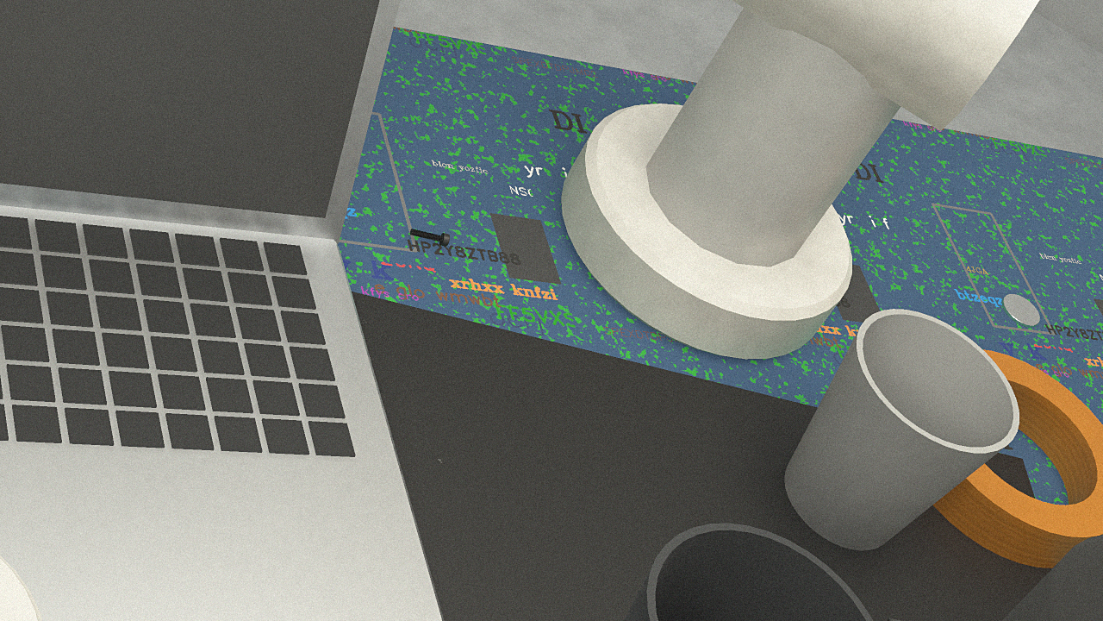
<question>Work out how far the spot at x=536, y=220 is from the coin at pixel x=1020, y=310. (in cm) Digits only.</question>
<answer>28.2</answer>
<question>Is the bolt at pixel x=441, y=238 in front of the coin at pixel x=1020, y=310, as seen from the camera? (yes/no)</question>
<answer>Yes.</answer>
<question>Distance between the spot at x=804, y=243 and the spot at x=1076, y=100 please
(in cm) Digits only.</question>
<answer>213.2</answer>
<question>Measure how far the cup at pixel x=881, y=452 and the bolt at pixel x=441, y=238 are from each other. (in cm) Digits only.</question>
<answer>21.7</answer>
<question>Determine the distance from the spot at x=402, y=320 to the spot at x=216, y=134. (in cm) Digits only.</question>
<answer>11.3</answer>
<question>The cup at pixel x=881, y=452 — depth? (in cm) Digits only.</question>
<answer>83.1</answer>
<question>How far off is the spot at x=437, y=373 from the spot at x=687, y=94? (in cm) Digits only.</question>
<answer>29.3</answer>
